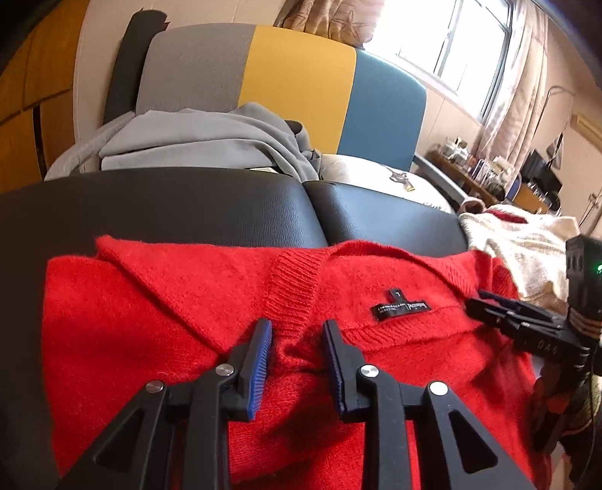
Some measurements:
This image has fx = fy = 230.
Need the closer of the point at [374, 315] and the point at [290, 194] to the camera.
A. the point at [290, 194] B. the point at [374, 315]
B
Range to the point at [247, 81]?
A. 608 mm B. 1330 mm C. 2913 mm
A
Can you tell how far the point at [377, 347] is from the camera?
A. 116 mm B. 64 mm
A
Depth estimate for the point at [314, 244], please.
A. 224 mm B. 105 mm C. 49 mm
A
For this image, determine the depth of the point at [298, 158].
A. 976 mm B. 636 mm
B
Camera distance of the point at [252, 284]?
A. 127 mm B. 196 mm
A
